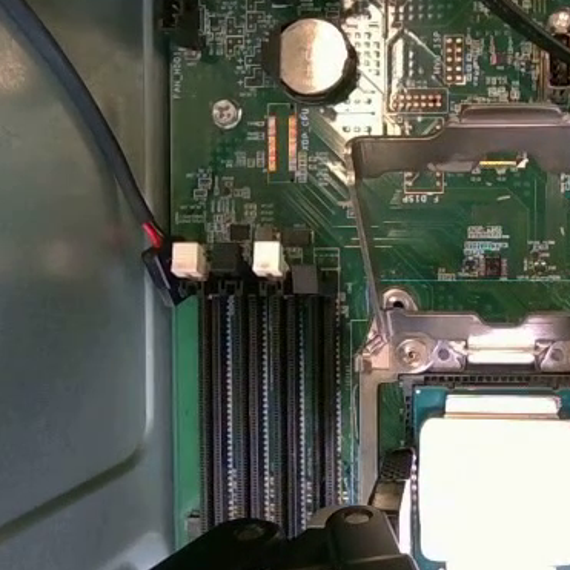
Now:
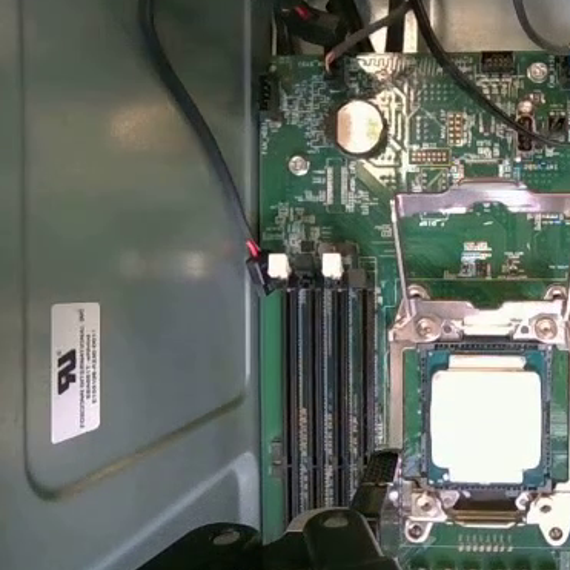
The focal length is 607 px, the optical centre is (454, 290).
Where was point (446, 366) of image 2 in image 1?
[441, 411]
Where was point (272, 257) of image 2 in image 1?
[179, 247]
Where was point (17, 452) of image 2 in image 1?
out of view
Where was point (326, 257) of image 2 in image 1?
[260, 247]
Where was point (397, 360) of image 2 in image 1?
[369, 399]
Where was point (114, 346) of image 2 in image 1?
out of view
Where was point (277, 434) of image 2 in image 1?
[195, 505]
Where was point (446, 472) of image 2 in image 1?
[442, 567]
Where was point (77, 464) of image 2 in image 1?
out of view
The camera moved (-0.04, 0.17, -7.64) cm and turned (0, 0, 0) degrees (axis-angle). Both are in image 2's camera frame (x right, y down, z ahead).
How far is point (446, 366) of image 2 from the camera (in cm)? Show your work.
Same point in image 1: (441, 411)
Lens distortion: small
Corrected for the turn = (441, 411) rotated by (0, 0, 0) degrees = (441, 411)
Shift in y = 411 - 366 = 45 px
Pixels from centre = 411 - 290 = 121 px
Depth = (focal length * move down - pixels from centre * move ahead) / shift = (607 * 0.17 - 121 * (-7.64)) / 45 = (103.19 - (-924.44)) / 45 = 1027.63 / 45 = 22.8 cm
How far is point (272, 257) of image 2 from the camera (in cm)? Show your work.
Same point in image 1: (179, 247)
Lens distortion: small
Corrected for the turn = (179, 247) rotated by (0, 0, 0) degrees = (179, 247)
Shift in x = 179 - 272 = -93 px
Pixels from centre = 179 - 454 = -275 px
Depth = (focal length * move right - pixels from centre * move ahead) / shift = (607 * (-0.04) - (-275) * (-7.64)) / (-93) = (-24.28 - 2101) / (-93) = -2125.28 / (-93) = 22.9 cm
